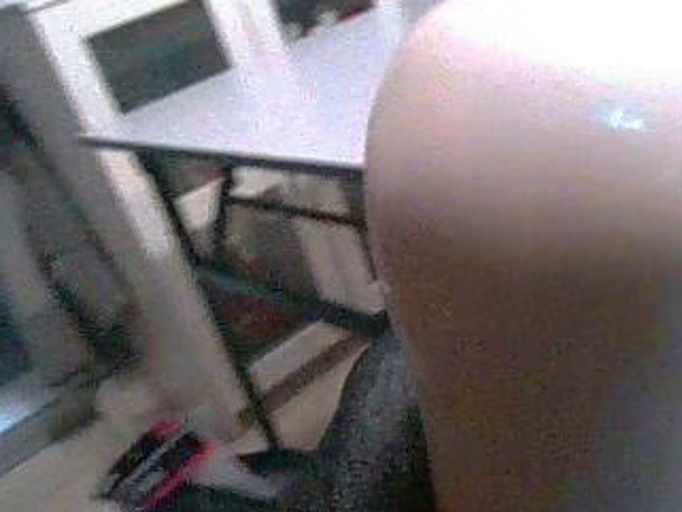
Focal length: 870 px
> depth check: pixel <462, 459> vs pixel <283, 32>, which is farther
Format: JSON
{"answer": "pixel <283, 32>"}
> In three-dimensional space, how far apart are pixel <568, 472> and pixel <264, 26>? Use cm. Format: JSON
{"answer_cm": 146.0}
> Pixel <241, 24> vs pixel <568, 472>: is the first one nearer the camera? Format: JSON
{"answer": false}
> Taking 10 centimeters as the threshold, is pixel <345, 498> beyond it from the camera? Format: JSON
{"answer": false}
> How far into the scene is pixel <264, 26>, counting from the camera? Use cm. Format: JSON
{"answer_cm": 145.7}
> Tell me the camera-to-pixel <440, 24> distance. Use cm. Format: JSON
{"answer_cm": 7.0}
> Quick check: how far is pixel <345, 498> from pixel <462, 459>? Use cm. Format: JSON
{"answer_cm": 1.0}
